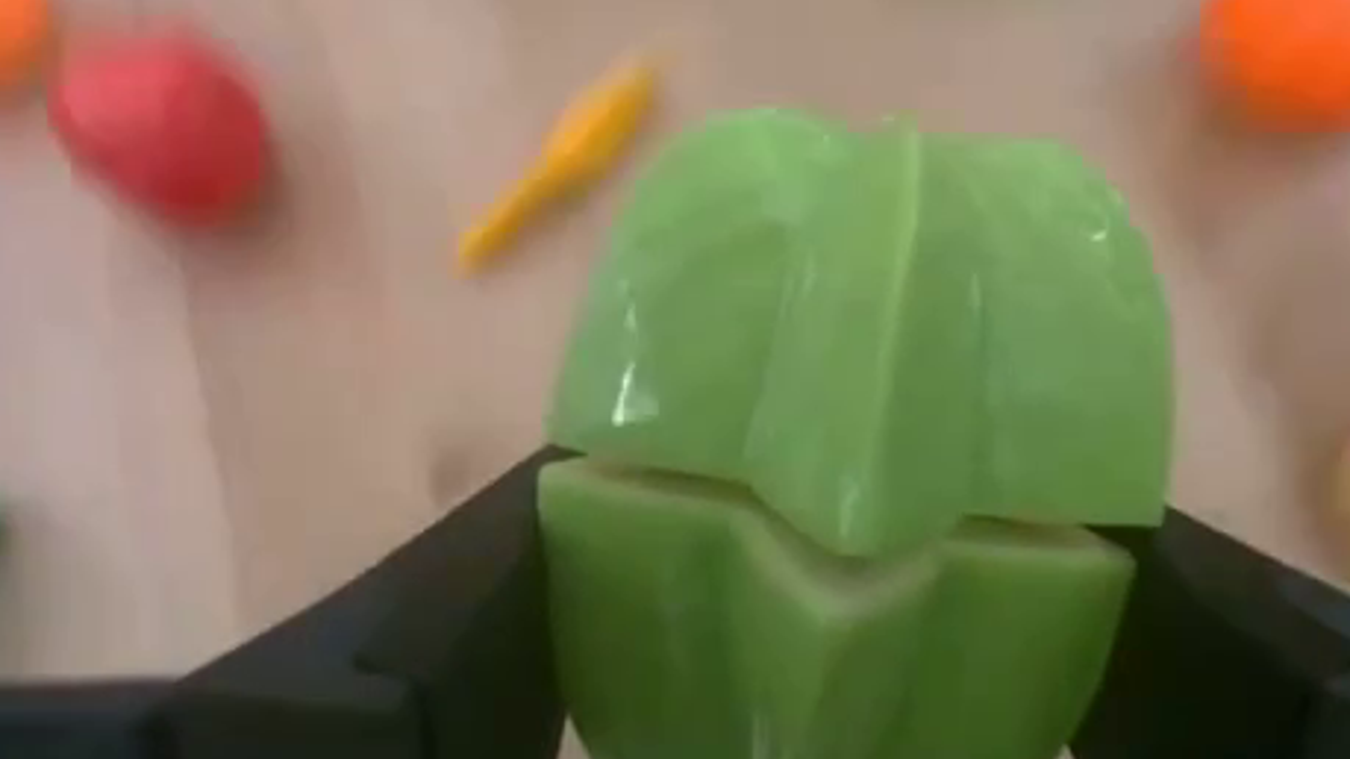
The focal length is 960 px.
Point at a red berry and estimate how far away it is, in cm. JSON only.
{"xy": [157, 116], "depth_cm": 21.0}
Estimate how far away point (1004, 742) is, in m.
0.081
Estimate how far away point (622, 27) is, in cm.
26.2
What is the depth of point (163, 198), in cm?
21.5
